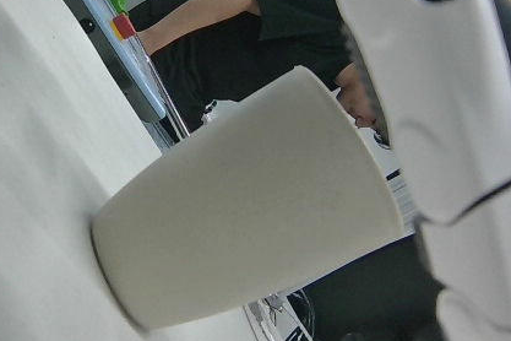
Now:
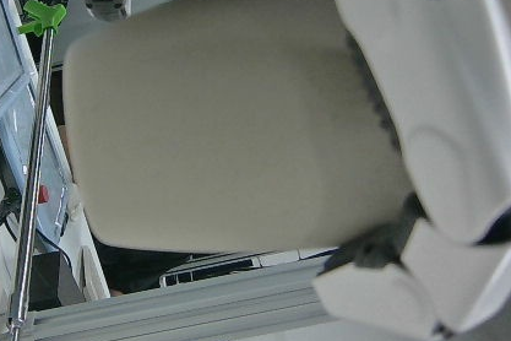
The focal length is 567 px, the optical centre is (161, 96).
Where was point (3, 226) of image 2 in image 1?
hidden
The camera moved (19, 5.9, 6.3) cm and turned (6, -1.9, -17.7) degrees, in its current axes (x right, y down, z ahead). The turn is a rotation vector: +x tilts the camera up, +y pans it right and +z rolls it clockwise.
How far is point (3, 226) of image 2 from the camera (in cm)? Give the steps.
Same point in image 1: hidden, so can't triangulate
Depth ~ 83.8 cm
